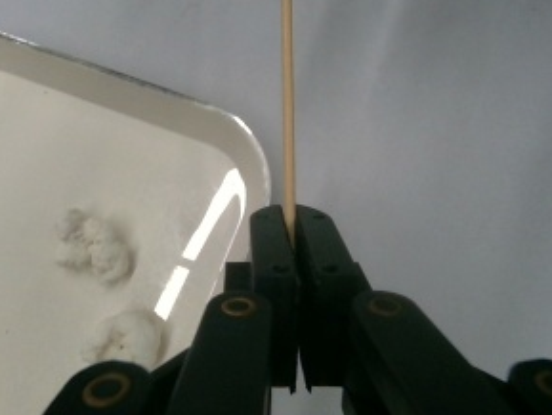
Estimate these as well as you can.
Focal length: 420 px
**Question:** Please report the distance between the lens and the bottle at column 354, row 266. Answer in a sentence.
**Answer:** I don't see a bottle.

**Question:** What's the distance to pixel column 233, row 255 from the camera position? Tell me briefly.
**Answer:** Approximately 5.6 inches.

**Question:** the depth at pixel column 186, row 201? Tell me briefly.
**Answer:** Around 5.8 inches.

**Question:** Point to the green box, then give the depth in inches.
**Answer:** There isn't a green box in this view.

